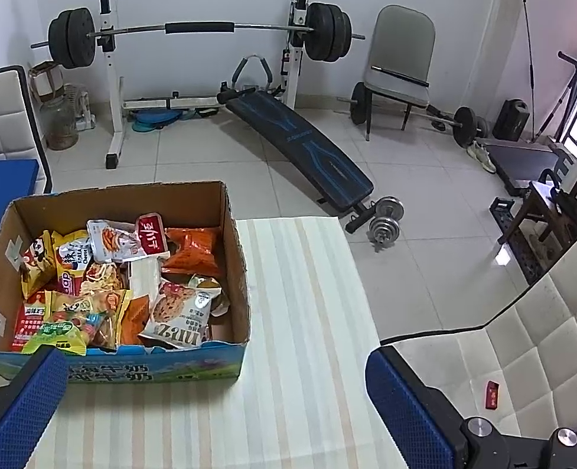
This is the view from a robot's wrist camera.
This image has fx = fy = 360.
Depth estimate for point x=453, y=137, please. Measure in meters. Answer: ~2.43 m
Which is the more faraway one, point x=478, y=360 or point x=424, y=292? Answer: point x=424, y=292
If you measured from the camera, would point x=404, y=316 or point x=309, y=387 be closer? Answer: point x=309, y=387
